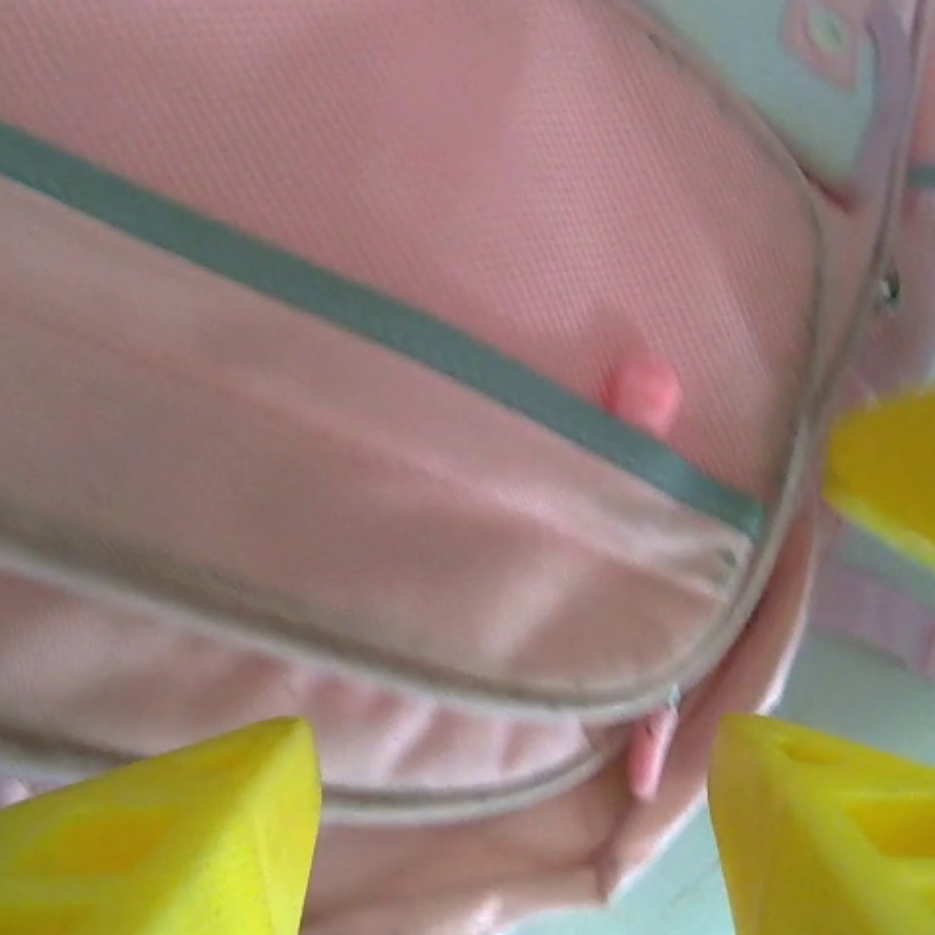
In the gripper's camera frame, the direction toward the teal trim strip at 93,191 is up.
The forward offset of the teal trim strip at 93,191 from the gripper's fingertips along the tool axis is two inches.
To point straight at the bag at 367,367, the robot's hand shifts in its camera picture up.
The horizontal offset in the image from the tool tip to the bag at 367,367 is one inch left.
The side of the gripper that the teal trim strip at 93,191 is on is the left.
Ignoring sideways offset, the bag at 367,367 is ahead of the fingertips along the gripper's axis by two inches.
